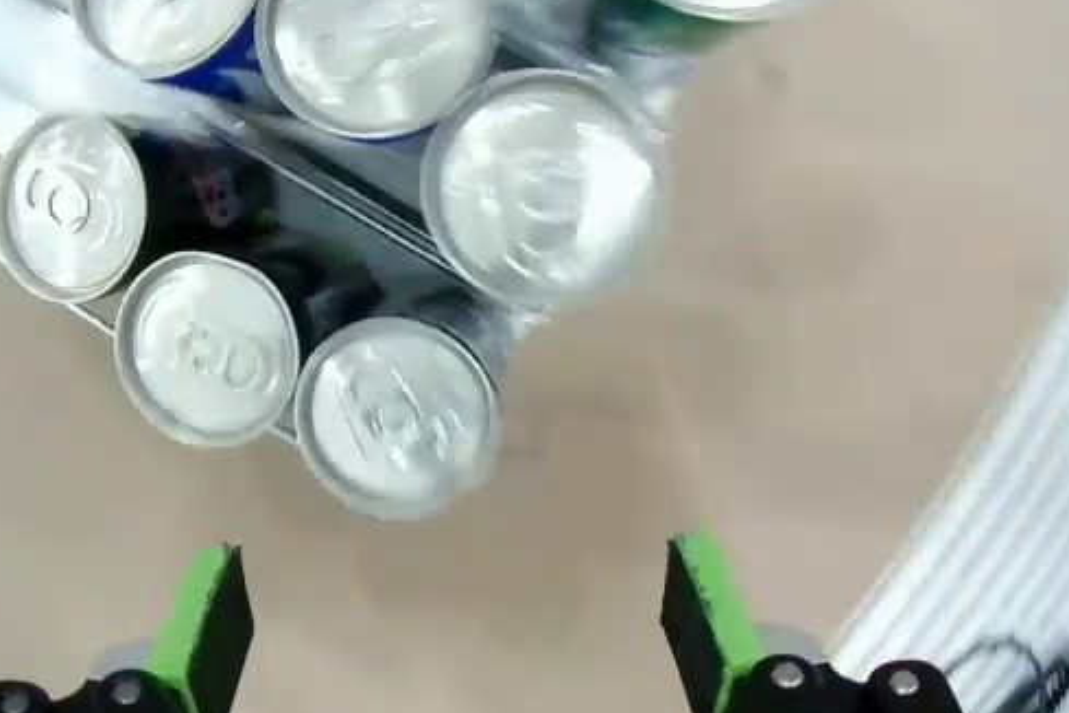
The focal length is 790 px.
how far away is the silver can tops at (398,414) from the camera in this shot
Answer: 20 centimetres
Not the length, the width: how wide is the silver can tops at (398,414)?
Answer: 5 centimetres
